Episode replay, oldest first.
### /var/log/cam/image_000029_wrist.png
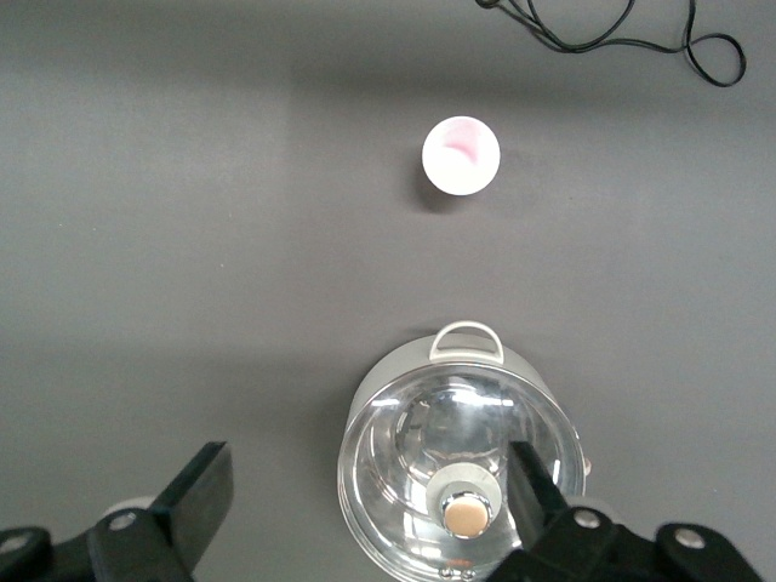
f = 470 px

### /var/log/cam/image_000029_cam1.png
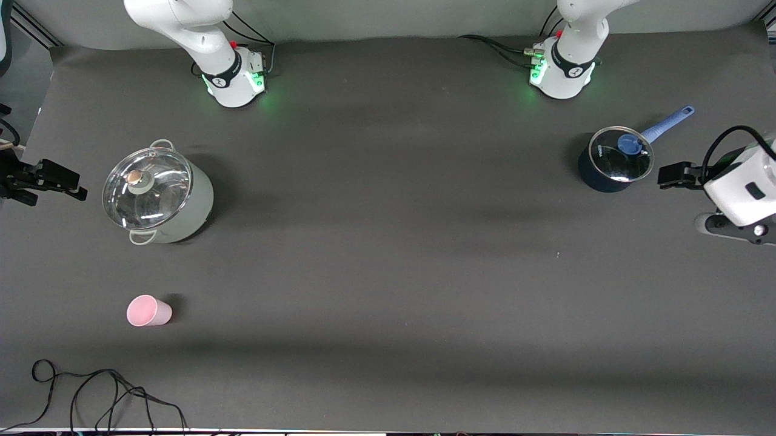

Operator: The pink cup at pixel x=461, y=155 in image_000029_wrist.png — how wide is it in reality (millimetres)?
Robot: The breadth of the pink cup at pixel x=461, y=155 in image_000029_wrist.png is about 80 millimeters.
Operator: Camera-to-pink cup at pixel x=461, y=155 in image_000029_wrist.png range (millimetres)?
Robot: Looking through the camera, the pink cup at pixel x=461, y=155 in image_000029_wrist.png is about 529 millimeters away.
